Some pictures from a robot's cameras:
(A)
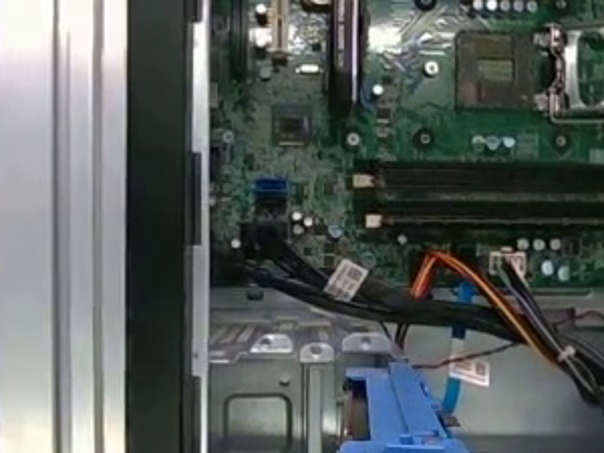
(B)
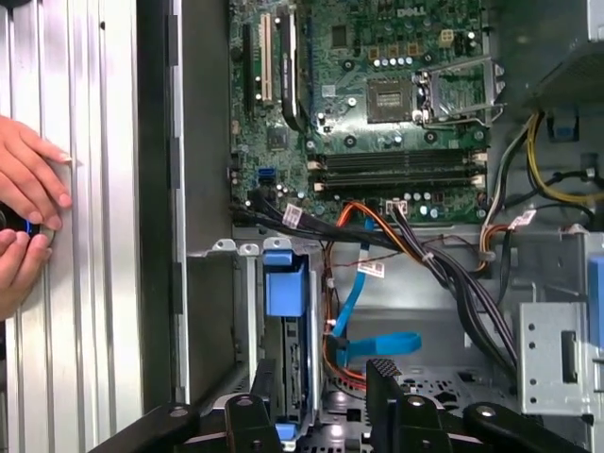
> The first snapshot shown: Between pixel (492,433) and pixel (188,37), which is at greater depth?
Pixel (492,433), it's more distant.
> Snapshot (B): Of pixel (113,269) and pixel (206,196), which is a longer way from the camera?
The farther one is pixel (113,269).
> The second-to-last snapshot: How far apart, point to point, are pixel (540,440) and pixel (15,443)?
It comes to 29.3 centimetres.
